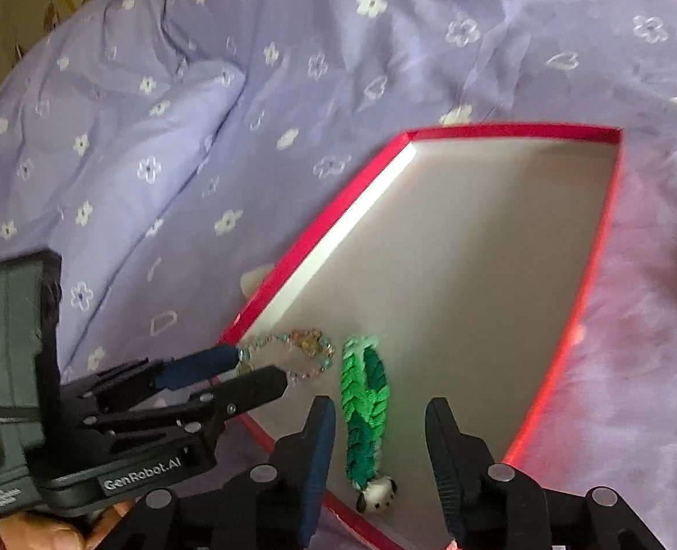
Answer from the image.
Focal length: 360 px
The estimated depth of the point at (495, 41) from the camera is 34.0cm.
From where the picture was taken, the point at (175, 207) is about 57.4cm away.
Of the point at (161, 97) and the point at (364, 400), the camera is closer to the point at (364, 400).
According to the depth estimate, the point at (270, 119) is 55.2cm from the camera.
